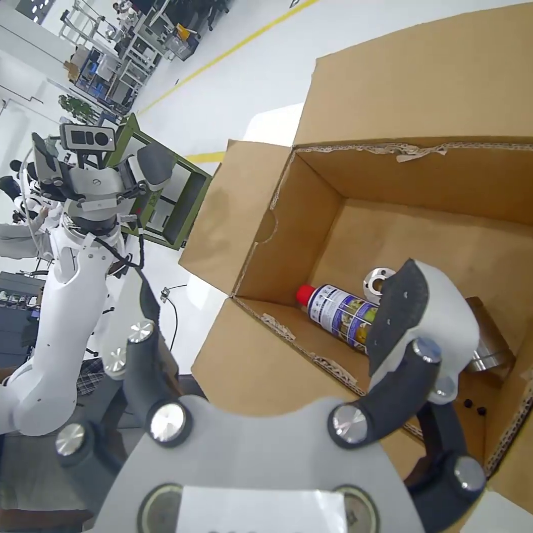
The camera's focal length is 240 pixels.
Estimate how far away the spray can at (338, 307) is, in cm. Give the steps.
Real size ≈ 6.0 cm
Edge pixels: (327, 331), (346, 292)
Size in the image = sqrt((346 - 327)^2 + (331 - 292)^2) = 43 px
Distance from the camera = focal length * real size / size in the image = 240 * 6.0 / 43 = 33.5 cm
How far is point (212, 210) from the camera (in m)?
0.410
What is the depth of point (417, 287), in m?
0.083
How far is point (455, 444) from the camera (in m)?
0.066
